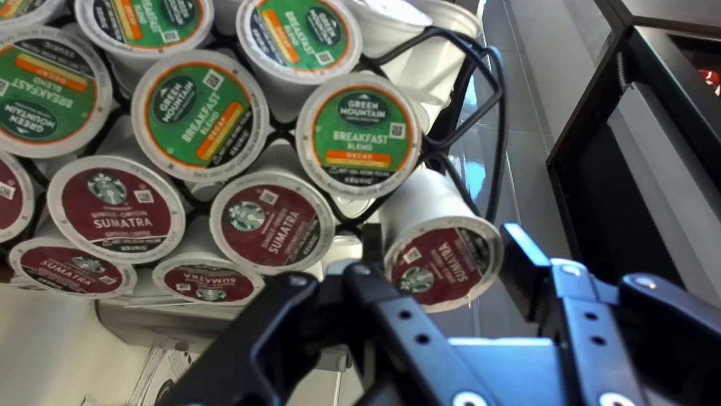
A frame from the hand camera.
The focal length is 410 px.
Q: depth check: the dark red lid at x=440, y=248 beyond the spot at x=593, y=338?
A: Yes.
Q: Report the point-to-point distance between the spot at x=249, y=292 and the dark red lid at x=440, y=248.
A: 8.9 cm.
Q: distance from camera to the spot at x=507, y=229?
A: 15.7 cm.
